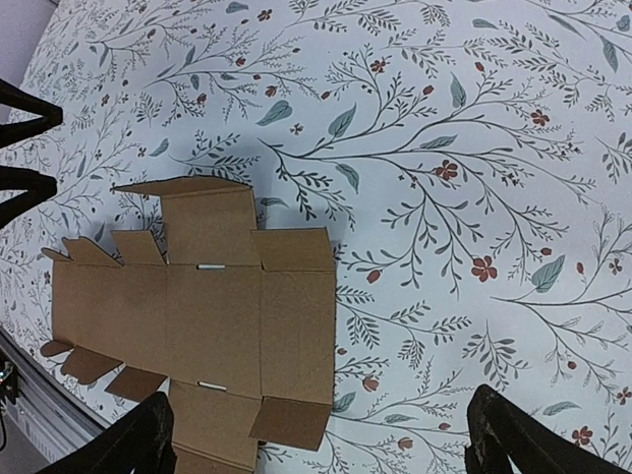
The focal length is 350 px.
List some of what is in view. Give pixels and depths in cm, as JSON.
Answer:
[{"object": "box", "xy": [223, 308], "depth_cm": 27.7}]

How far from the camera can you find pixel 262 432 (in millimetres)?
227

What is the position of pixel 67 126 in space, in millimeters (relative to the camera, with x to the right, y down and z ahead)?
(-358, -158, 394)

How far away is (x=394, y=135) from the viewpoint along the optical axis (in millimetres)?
253

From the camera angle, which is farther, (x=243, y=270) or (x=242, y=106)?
(x=242, y=106)

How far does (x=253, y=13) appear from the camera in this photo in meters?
0.31

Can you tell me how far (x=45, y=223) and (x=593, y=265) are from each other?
0.61 metres

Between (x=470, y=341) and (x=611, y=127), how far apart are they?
20.7 centimetres

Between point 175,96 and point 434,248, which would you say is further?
point 175,96

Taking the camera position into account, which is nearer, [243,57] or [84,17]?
[243,57]

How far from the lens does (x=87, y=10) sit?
44.5 centimetres

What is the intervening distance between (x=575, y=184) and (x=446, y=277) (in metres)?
0.12

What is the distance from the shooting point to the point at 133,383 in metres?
0.28

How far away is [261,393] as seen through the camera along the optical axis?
10.22 inches

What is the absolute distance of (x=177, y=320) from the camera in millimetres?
291

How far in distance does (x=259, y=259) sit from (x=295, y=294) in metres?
0.04

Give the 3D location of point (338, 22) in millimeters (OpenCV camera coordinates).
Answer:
(21, -198, 279)

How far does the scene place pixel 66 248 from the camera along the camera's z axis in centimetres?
32.6
